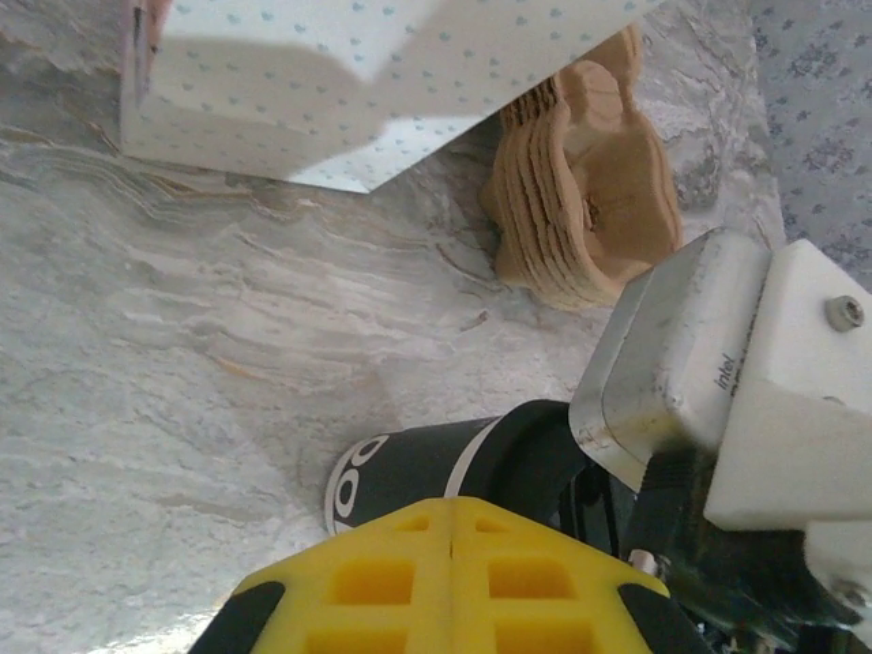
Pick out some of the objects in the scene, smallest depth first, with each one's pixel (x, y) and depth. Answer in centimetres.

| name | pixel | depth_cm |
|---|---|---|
| black cup | [521, 461] | 16.4 |
| white box with hearts | [342, 94] | 18.2 |
| brown cardboard cup carrier | [579, 192] | 25.8 |

